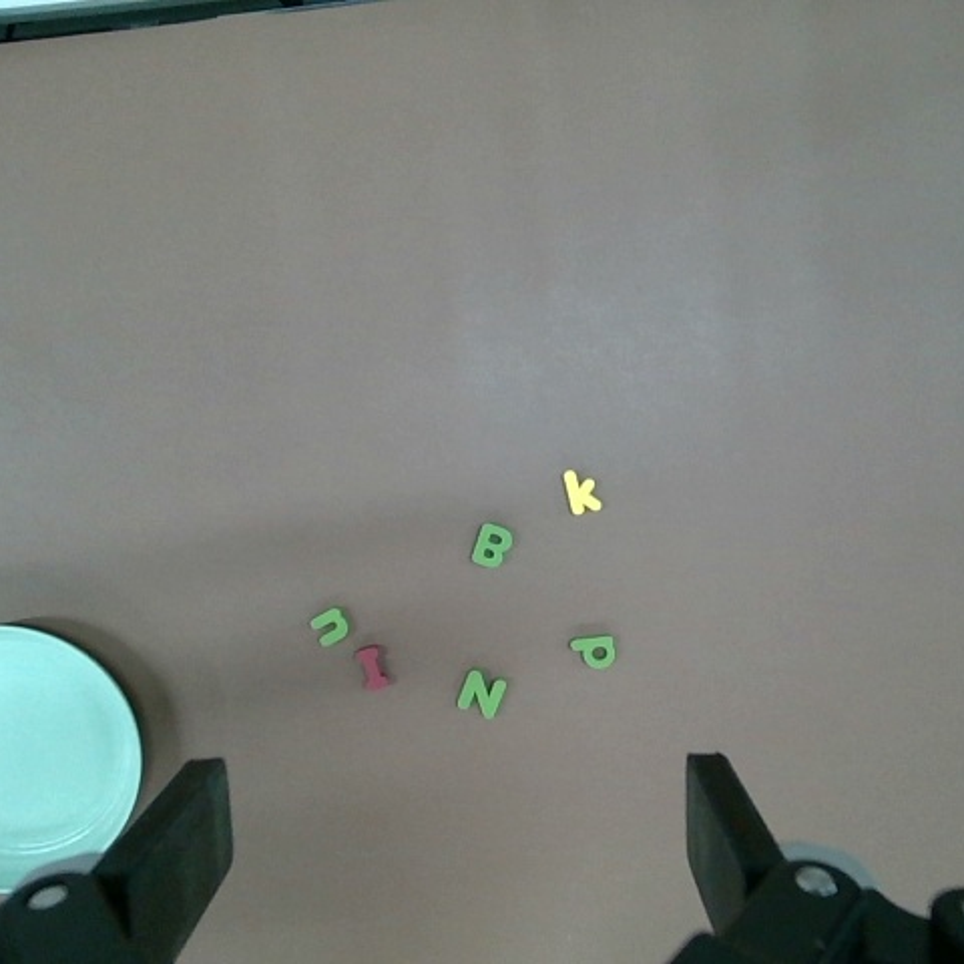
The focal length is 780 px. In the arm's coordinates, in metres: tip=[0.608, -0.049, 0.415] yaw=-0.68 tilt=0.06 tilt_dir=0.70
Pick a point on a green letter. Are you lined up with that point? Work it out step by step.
Green letter: pixel (472, 691)
Going straight down, the gripper lands at: (484, 533)
Offset right in the image ≈ -0.011 m
Offset up in the image ≈ -0.121 m
Image right, in the arm's axes = (cos(yaw), sin(yaw)) = (cos(-0.68), sin(-0.68)) = (0.778, -0.629)
Image up, in the arm's axes = (-sin(yaw), cos(yaw)) = (0.629, 0.778)
Move = offset right × image right + offset up × image up = -0.011 × (0.778, -0.629) + (-0.121) × (0.629, 0.778) = (-0.085, -0.087) m
Target = tip + move = (0.608, -0.049) + (-0.085, -0.087) = (0.523, -0.136) m
Length of the move = √((-0.085)² + (-0.087)²) = 0.122 m
Lined up (within 0.02 m)? 0.122 ≥ 0.02, so no
